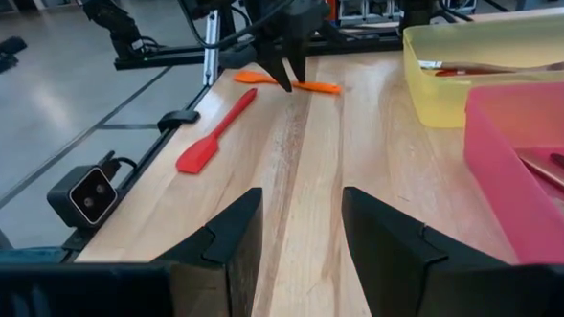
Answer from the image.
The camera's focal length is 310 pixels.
**Question:** Is the red spatula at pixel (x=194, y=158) further left than the gripper is? (yes/no)
**Answer:** Yes.

**Question:** Looking at this frame, how far are the fingertips from the pink tray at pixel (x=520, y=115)?
**Answer:** It's 29.7 cm.

**Question:** What is the depth gap between the gripper fingertips and the red spatula, along the approach direction only?
**Answer:** About 24.2 cm along the axis.

